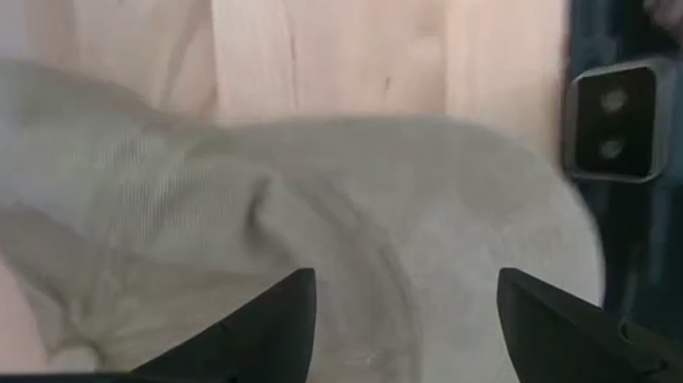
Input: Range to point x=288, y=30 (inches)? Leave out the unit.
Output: 7
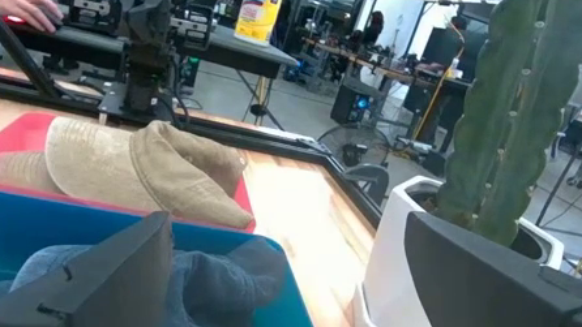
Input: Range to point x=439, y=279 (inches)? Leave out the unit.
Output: 4
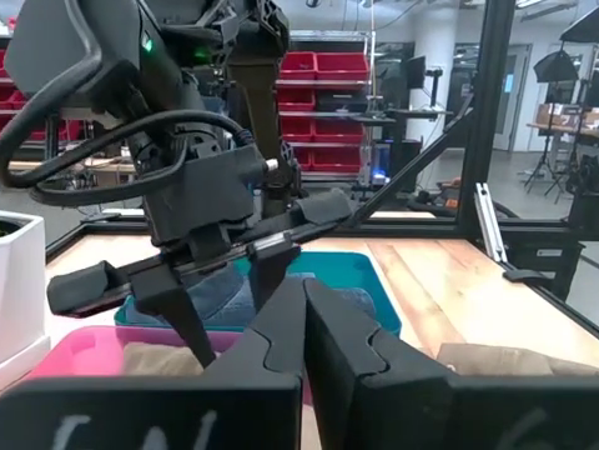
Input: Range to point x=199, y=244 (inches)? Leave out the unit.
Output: 9
